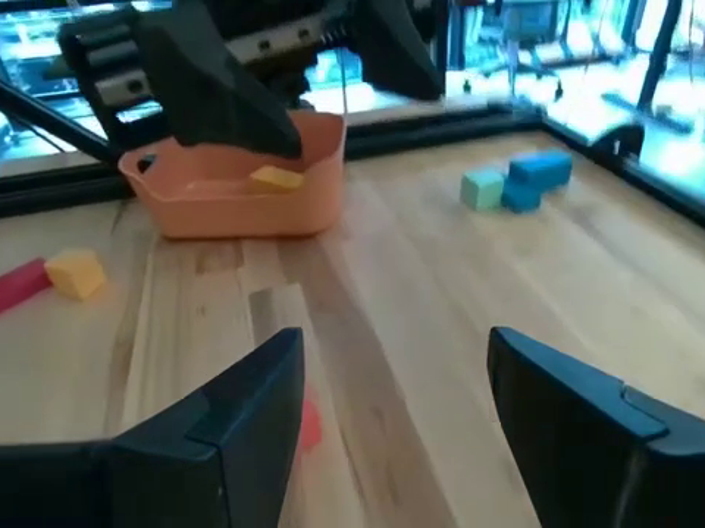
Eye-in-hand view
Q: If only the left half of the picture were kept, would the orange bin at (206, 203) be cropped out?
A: no
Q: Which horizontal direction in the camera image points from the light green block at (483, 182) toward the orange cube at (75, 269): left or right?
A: left
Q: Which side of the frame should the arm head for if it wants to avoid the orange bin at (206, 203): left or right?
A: right
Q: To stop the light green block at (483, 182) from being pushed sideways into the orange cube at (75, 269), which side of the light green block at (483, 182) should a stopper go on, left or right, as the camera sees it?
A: left
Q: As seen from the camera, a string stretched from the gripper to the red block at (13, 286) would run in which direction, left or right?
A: left
